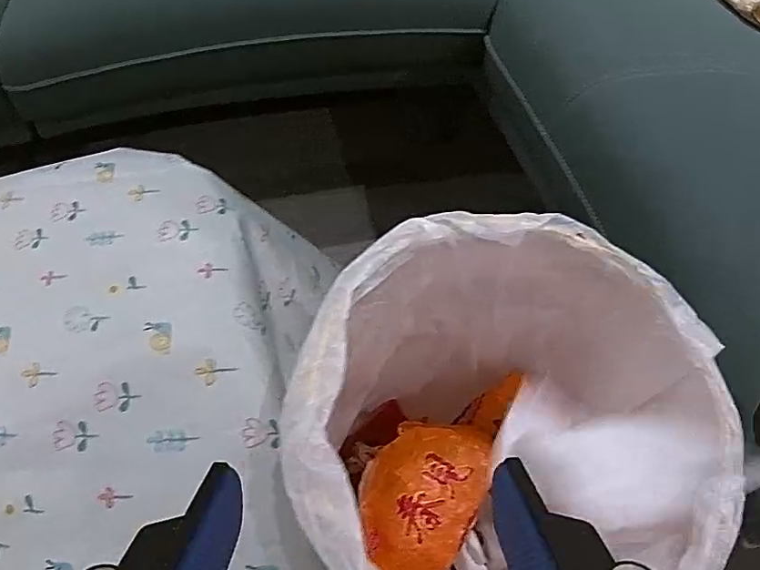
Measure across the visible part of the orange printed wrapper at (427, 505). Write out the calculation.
True size ~ 8.2 cm
Edges: (365, 472), (469, 528)
Size in the image = sqrt((469 - 365)**2 + (528 - 472)**2) = 118 px
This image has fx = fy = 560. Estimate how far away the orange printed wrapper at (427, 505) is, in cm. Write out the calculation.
Depth = focal length * true size / size in the image = 560 * 8.2 / 118 = 38.9 cm
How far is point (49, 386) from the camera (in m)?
0.262
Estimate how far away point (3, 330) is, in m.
0.273
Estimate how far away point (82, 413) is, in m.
0.258
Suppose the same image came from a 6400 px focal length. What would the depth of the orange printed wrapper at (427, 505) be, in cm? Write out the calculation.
Depth = focal length * true size / size in the image = 6400 * 8.2 / 118 = 444.7 cm
